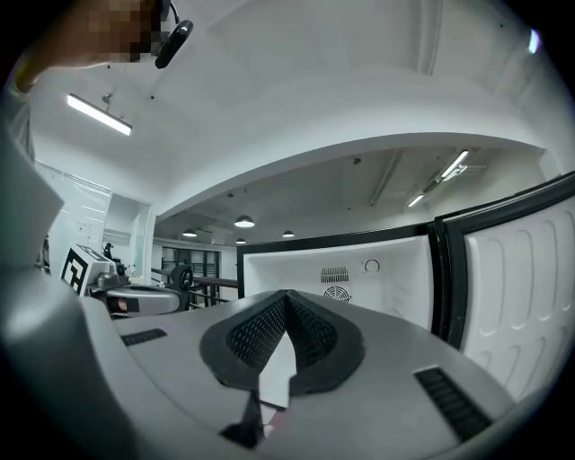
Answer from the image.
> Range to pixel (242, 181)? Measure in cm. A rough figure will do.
Approximately 158 cm.
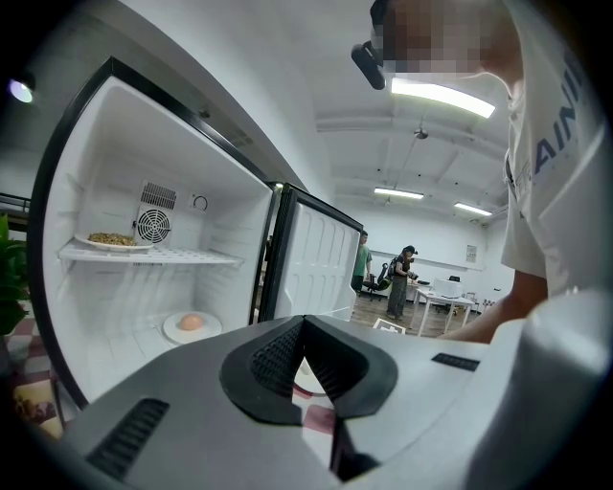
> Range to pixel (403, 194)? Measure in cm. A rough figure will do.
Approximately 298 cm.
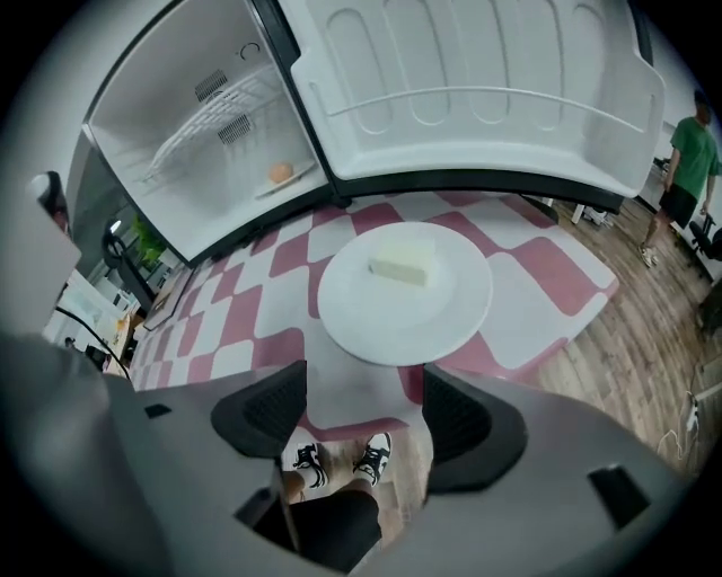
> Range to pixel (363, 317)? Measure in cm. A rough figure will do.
Approximately 14 cm.
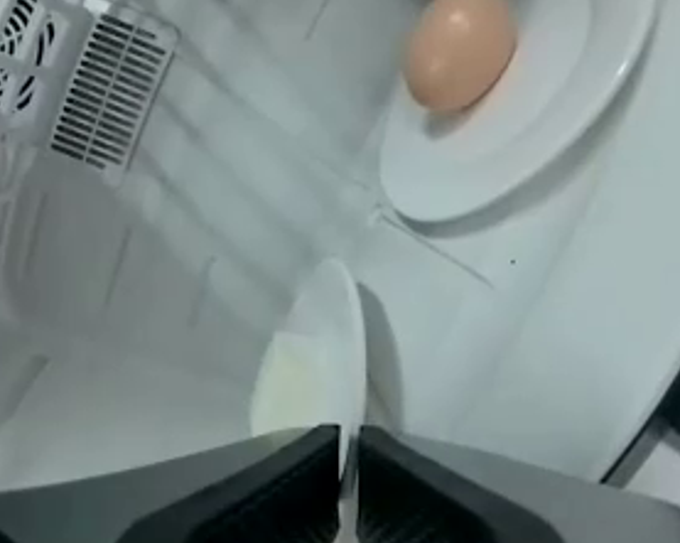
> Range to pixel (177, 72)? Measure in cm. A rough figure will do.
Approximately 20 cm.
